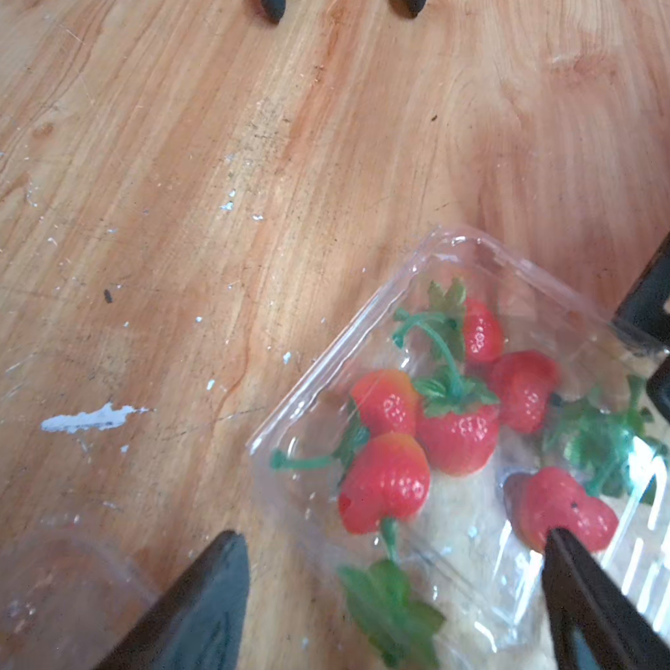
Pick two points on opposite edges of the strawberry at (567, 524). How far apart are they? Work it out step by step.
True size ≈ 2.9 cm
Edges: (522, 489), (599, 550)
Size in the image = √((599 - 522)² + (550 - 489)²) = 98 px
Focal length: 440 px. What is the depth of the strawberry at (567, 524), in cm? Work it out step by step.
Distance from the camera = focal length × true size / size in the image = 440 × 2.9 / 98 = 13.0 cm
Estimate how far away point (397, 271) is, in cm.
17.9
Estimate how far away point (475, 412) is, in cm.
14.2
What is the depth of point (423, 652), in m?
0.122
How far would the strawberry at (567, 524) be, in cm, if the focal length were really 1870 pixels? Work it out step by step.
Distance from the camera = focal length × true size / size in the image = 1870 × 2.9 / 98 = 55.3 cm
